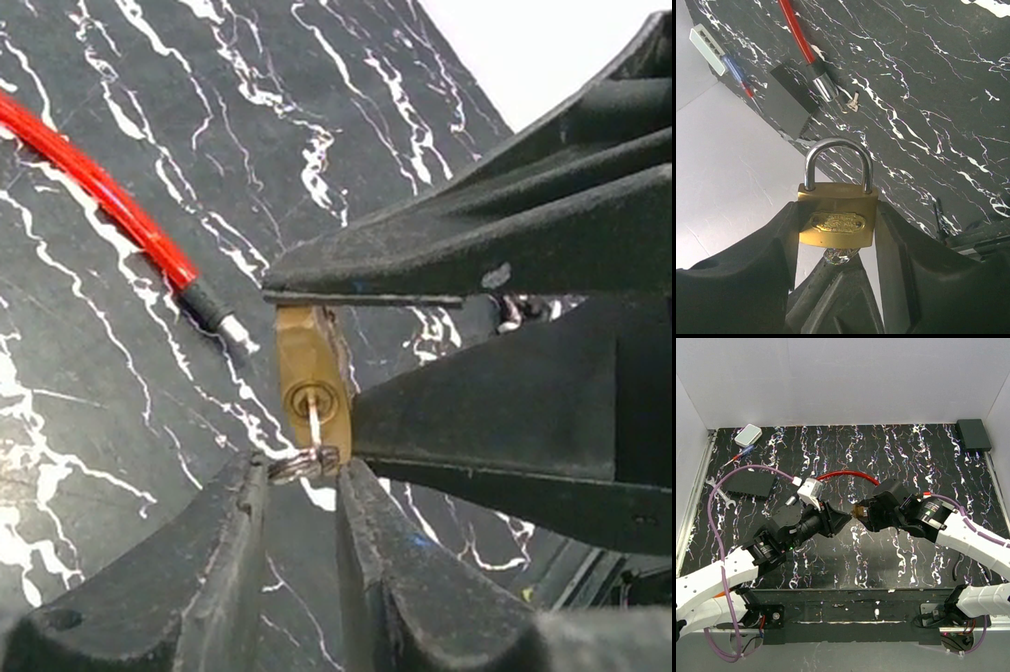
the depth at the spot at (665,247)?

12.7cm

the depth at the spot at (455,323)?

53.3cm

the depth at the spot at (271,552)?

38.0cm

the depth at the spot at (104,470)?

35.0cm

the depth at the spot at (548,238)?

13.2cm

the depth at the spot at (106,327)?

38.2cm

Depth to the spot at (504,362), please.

18.9cm

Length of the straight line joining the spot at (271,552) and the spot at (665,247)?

29.0cm

